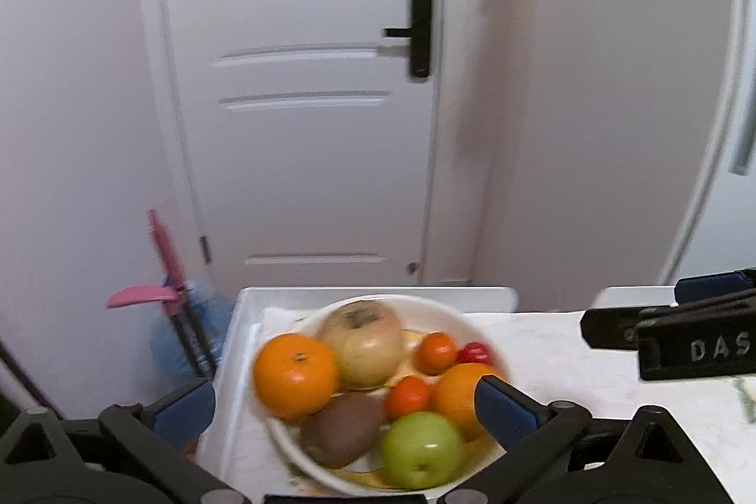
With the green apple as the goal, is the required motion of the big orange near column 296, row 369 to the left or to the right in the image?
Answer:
right
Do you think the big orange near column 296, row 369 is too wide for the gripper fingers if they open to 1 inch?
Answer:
Yes.
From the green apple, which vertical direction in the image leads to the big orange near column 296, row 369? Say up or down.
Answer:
up
